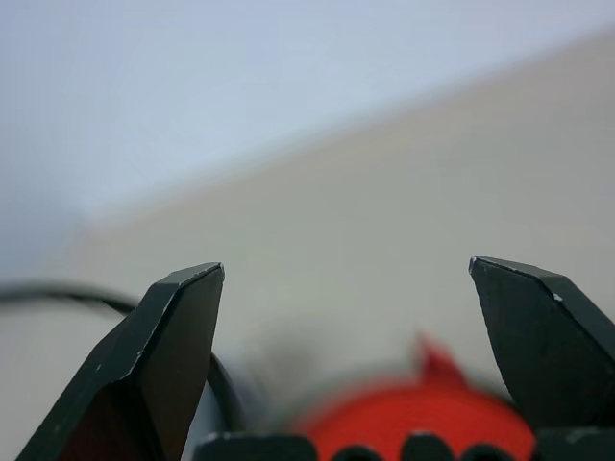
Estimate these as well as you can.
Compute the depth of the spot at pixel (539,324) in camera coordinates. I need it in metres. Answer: 0.074 metres
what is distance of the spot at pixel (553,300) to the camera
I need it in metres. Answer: 0.071 metres
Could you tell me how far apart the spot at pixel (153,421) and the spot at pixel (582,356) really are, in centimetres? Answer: 7.3 centimetres
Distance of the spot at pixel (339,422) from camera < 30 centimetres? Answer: Yes
